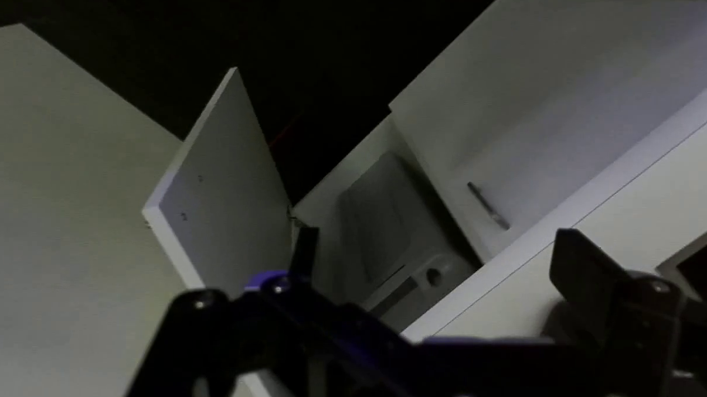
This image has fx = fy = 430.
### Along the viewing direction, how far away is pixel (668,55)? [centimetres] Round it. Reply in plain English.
57cm or so.

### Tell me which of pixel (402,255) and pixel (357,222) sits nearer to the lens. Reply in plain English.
That would be pixel (402,255).

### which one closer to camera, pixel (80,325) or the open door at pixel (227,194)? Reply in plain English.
Pretty sure it's pixel (80,325).

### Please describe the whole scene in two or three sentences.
The view is tilted and dimly lit, showing white cabinetry against a very dark background. One cabinet door stands open, revealing a pale, boxy object inside, while a neighbouring closed panel bears a small metallic handle. Dark gripper parts occupy the lower part of the view.

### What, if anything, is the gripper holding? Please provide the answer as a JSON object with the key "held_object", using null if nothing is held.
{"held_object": null}

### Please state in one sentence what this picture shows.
The picture shows a dark robotic gripper in front of a white cabinet with an open door and a pale, boxy object inside.

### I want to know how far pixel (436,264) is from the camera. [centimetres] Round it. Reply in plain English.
I'd say 70cm.

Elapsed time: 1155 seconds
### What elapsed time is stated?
The stated elapsed time is 1155 seconds.

